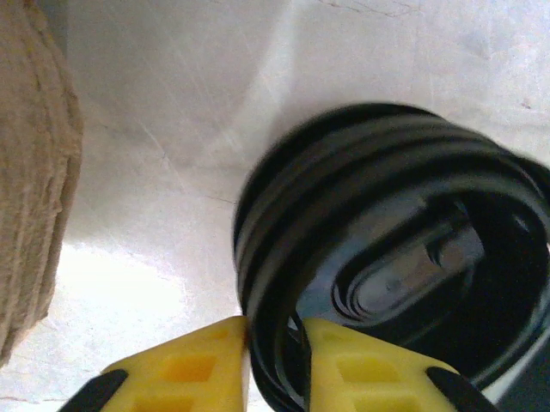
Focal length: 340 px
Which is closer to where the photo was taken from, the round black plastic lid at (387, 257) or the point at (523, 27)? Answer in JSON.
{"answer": "round black plastic lid at (387, 257)"}

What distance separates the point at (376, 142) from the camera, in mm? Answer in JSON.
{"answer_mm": 77}

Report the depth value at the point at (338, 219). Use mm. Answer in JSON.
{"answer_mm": 68}

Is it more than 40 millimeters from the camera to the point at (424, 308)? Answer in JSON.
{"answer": true}

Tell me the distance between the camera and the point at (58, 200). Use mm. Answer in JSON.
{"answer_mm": 70}

